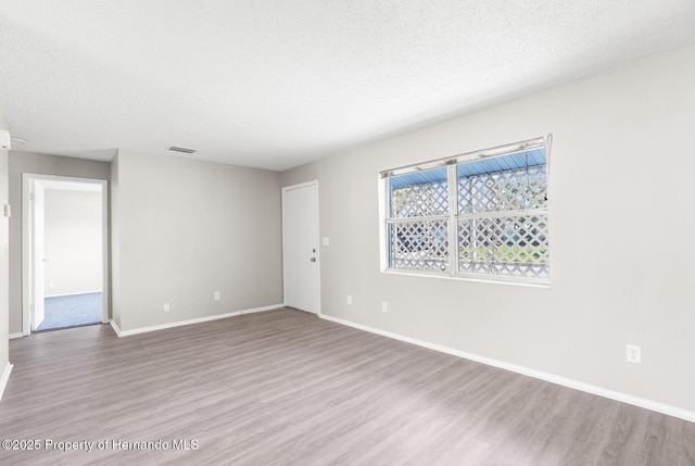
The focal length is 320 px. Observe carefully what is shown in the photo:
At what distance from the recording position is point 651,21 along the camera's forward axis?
5.80ft

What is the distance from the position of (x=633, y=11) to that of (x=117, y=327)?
565 centimetres

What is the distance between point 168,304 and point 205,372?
1.89 metres

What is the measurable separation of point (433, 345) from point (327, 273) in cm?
186

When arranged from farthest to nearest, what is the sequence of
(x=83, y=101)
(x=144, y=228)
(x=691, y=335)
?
(x=144, y=228) → (x=83, y=101) → (x=691, y=335)

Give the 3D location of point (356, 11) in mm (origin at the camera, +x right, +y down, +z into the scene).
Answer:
(47, -1137, 1663)

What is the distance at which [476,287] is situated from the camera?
302 cm

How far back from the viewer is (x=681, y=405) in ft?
6.64

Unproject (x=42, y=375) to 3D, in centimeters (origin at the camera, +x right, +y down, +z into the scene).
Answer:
(-270, 126, 287)

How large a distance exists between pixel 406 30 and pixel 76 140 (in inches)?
152

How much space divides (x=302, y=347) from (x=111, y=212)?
134 inches

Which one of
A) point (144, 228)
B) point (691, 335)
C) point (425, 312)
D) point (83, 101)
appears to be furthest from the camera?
point (144, 228)

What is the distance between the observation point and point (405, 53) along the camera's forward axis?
6.71 ft

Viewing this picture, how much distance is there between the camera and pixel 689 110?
2010mm

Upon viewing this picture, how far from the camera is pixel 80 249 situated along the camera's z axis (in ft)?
23.7

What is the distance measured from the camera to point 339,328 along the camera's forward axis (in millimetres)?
4176

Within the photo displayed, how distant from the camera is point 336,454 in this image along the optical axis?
69.1 inches

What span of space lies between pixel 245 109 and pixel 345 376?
248cm

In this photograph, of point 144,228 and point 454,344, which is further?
point 144,228

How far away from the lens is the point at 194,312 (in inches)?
181

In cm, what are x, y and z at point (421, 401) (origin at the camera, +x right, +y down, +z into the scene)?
(53, 120, 231)

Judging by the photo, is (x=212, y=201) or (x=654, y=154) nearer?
(x=654, y=154)

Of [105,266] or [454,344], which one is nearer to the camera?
[454,344]
